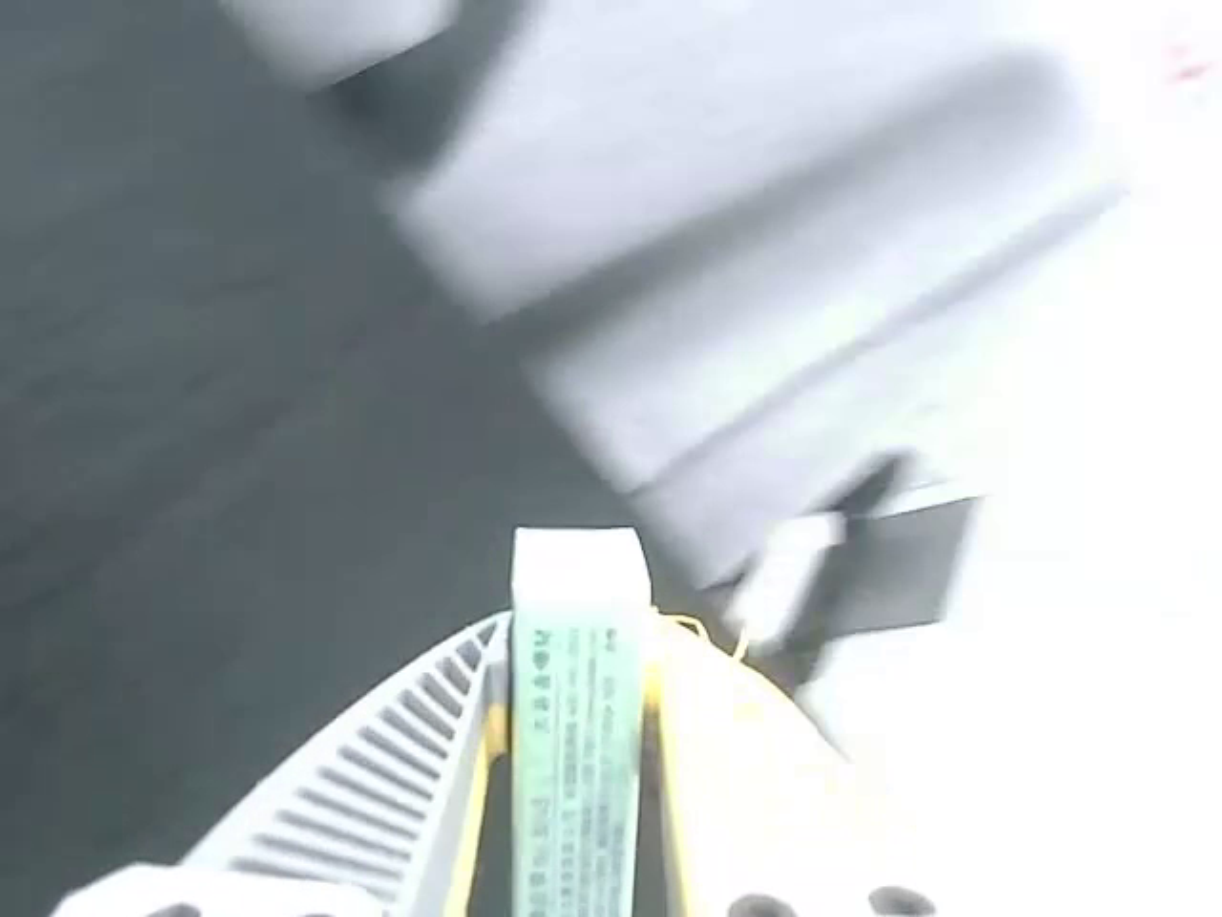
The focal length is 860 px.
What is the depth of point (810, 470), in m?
0.58
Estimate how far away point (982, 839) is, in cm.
91.7
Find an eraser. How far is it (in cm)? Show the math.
Location: (575, 763)
Endpoints: (510, 719), (642, 724)
Size in the image = √((642 − 510)² + (724 − 719)²) = 132 px
True size ≈ 1.8 cm
Depth = focal length × true size ÷ size in the image = 860 × 1.8 ÷ 132 = 11.7 cm
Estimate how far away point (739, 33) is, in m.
0.40
